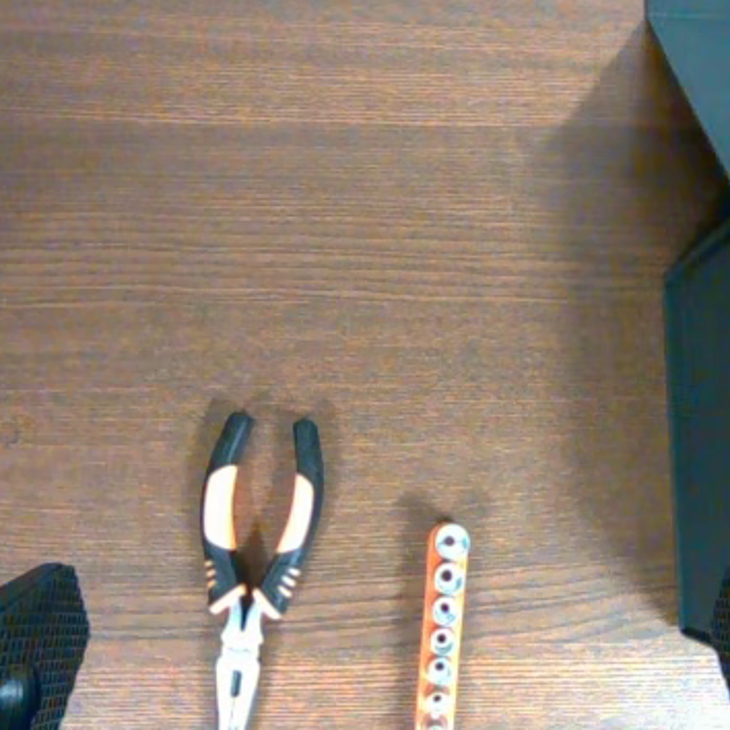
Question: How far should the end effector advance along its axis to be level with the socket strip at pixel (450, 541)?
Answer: about 17.0 cm

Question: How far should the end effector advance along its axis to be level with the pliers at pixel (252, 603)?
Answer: about 15.2 cm

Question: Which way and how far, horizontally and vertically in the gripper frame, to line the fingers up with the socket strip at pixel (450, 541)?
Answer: 2.2 cm to the right; 13.9 cm down

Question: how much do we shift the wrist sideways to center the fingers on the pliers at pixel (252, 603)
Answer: 6.8 cm to the left

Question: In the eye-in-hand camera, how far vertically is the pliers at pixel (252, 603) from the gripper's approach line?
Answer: 16.0 cm down

